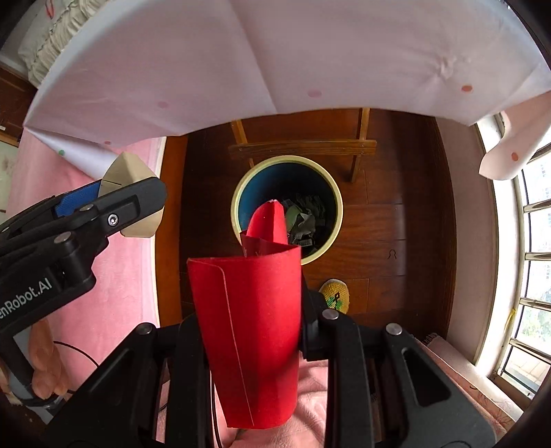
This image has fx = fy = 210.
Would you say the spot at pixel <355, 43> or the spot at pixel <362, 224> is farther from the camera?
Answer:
The spot at pixel <362, 224> lies farther out.
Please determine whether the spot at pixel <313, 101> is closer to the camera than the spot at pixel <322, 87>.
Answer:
Nope
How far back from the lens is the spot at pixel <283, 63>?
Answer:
It's roughly 11.0cm from the lens.
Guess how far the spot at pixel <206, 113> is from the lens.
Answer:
17.9cm.
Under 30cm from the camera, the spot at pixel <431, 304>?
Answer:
Nope
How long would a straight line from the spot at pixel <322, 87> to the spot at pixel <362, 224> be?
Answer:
Estimated: 58.0cm.
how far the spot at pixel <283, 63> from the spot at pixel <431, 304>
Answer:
Looks like 84.7cm.
